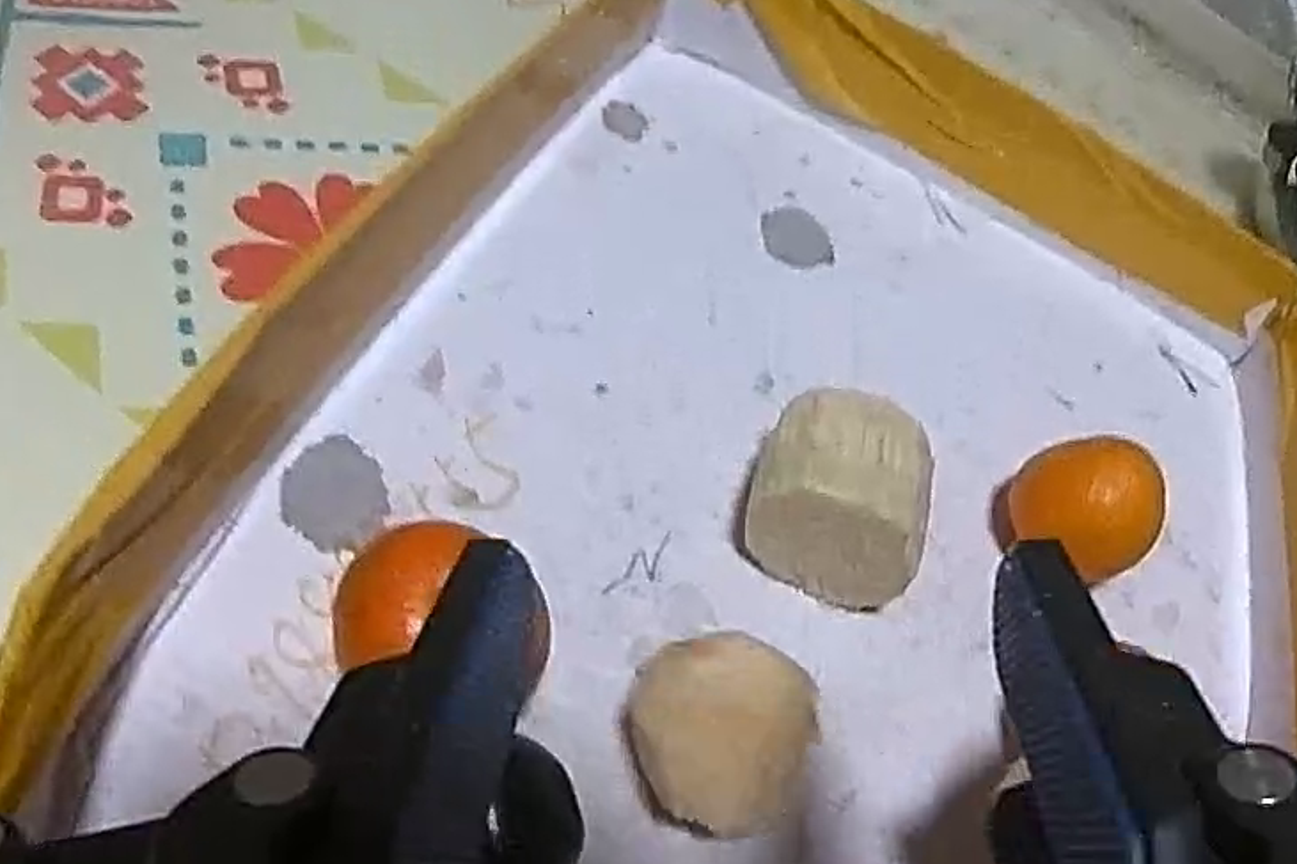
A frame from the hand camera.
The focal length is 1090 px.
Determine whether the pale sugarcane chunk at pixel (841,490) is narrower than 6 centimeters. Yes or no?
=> yes
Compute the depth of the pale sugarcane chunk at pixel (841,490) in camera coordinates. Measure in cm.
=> around 19.7 centimeters
